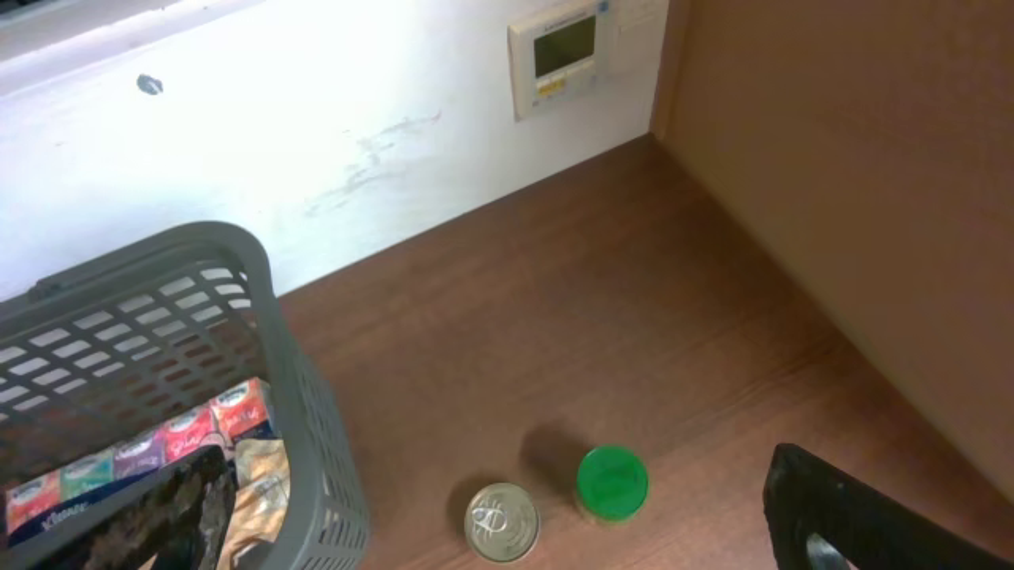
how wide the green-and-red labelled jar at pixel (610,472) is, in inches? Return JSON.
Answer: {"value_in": 2.6}
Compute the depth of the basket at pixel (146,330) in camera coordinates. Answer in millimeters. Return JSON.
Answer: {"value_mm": 465}
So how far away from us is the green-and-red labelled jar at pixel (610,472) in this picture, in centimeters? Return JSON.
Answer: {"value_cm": 48.0}
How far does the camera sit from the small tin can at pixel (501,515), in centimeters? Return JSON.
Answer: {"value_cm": 51.8}
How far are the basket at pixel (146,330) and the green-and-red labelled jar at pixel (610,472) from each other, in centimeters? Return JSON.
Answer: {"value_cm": 44.7}
